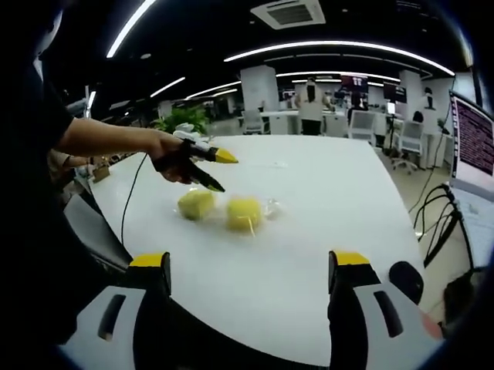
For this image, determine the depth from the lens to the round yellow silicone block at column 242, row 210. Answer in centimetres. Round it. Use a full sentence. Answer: In this image, the depth of the round yellow silicone block at column 242, row 210 is roughly 37 cm.
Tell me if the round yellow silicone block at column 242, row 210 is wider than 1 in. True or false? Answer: True.
